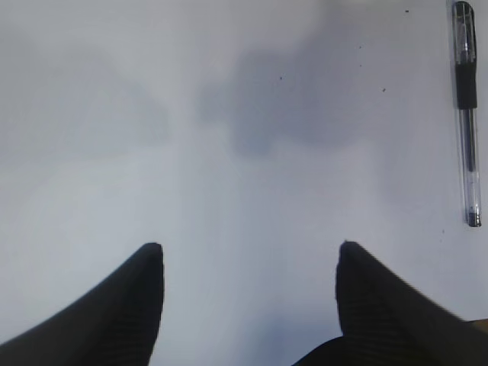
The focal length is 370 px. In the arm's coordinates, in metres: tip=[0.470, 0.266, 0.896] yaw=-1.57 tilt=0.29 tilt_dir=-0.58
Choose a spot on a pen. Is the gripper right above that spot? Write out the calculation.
Pen: at (465, 36)
Going straight down, the gripper lands at: (216, 196)
Error right in the image: about 0.161 m
Error up in the image: about 0.105 m
Image right, in the arm's axes = (cos(yaw), sin(yaw)) = (cos(-1.57), sin(-1.57)) = (0.001, -1.000)
Image up, in the arm's axes = (-sin(yaw), cos(yaw)) = (1.000, 0.001)
Move = error right * image right + error up * image up = 0.161 * (0.001, -1.000) + 0.105 * (1.000, 0.001) = (0.105, -0.161) m
Goal = tip + move = (0.470, 0.266) + (0.105, -0.161) = (0.575, 0.105) m
Length of the move = sqrt(0.105^2 + (-0.161)^2) = 0.192 m
Lined up (within 0.02 m)? 0.192 >= 0.02, so no
